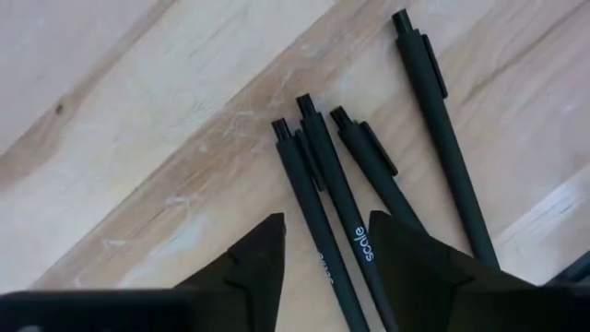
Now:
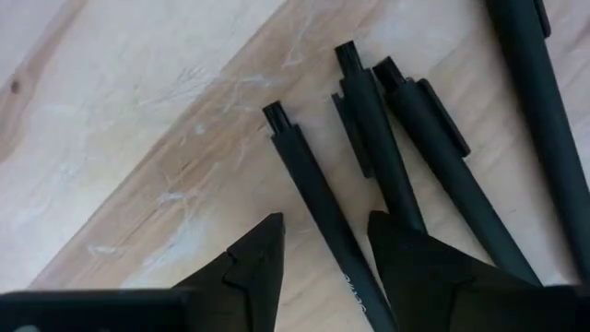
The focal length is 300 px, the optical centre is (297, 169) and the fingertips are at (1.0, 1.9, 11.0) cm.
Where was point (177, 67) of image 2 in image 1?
[190, 102]
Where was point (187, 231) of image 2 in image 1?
[188, 227]
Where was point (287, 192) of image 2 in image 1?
[269, 195]
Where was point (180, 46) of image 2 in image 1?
[193, 87]
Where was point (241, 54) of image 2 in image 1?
[240, 95]
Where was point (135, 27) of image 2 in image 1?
[161, 72]
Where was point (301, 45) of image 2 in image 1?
[283, 91]
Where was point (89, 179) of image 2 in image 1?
[110, 183]
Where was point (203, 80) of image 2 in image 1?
[209, 112]
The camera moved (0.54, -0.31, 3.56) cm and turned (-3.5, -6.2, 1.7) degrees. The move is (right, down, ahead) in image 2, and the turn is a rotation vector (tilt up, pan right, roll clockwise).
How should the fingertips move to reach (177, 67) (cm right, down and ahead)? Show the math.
Match in image 1: (190, 102)
Lens distortion: small
With the camera's turn undone = (190, 102) rotated by (3.5, 6.2, -1.7) degrees = (222, 88)
Disparity in x = 222 − 177 = 45 px
Pixels from centre = 222 − 297 = -75 px
Depth = (focal length × move right − pixels from centre × move ahead) / disparity = (300 × 0.54 − (-75) × 3.56) / 45 = (162 − (-267)) / 45 = 429 / 45 = 9.5 cm
Right of the camera = (x − centre x) × depth / focal length = (177 − 297) × 9.5 / 300 = -3.8 cm
Down from the camera = (y − centre y) × depth / focal length = (67 − 169) × 9.5 / 300 = -3.2 cm
From the fingertips = (right, down, depth) − fingertips = (-3.8, -3.2, 9.5) − (1.0, 1.9, 11.0) = (-4.8, -5.1, -1.5) cm
If I closed now, would that point be between the fingertips? no
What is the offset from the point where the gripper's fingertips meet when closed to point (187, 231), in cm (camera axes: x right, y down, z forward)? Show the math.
Match in image 1: (188, 227)
Lens distortion: small
With the camera's turn undone = (188, 227) rotated by (3.5, 6.2, -1.7) degrees = (226, 209)
Disparity in x = 226 − 187 = 39 px
Pixels from centre = 226 − 297 = -71 px
Depth = (focal length × move right − pixels from centre × move ahead) / disparity = (300 × 0.54 − (-71) × 3.56) / 39 = (162 − (-252.76)) / 39 = 414.76 / 39 = 10.6 cm
Right of the camera = (x − centre x) × depth / focal length = (187 − 297) × 10.6 / 300 = -3.9 cm
Down from the camera = (y − centre y) × depth / focal length = (231 − 169) × 10.6 / 300 = 2.2 cm
From the fingertips = (right, down, depth) − fingertips = (-3.9, 2.2, 10.6) − (1.0, 1.9, 11.0) = (-4.9, 0.3, -0.4) cm
If I closed now, would that point be between the fingertips? maybe
